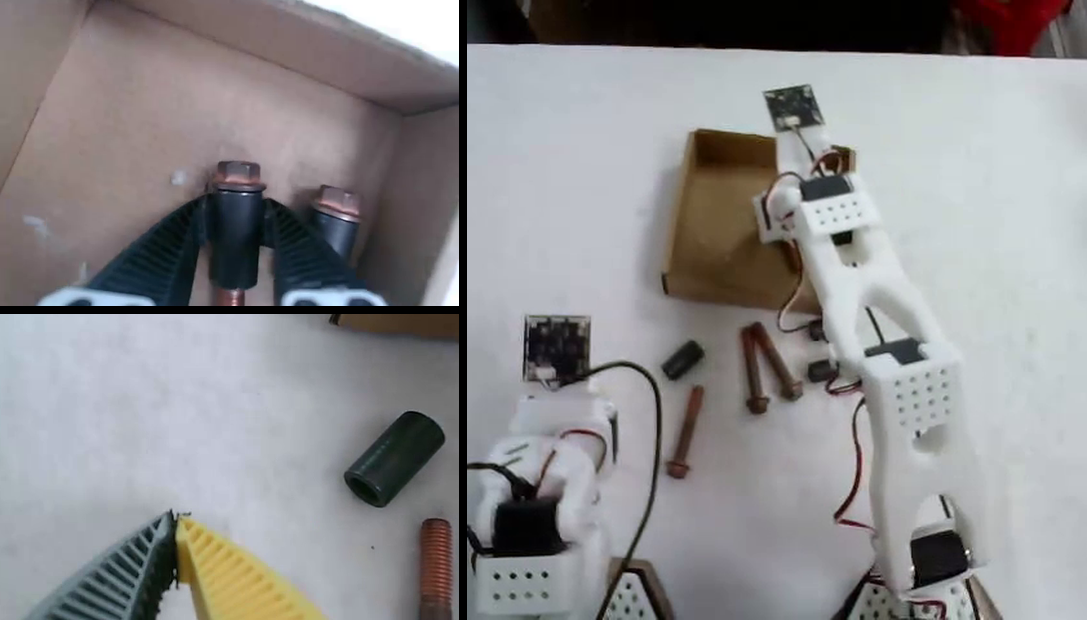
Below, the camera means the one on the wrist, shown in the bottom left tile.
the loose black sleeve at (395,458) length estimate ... 37 mm
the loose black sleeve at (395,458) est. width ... 17 mm
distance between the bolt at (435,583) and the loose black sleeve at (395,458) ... 42 mm
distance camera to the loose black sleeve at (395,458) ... 149 mm
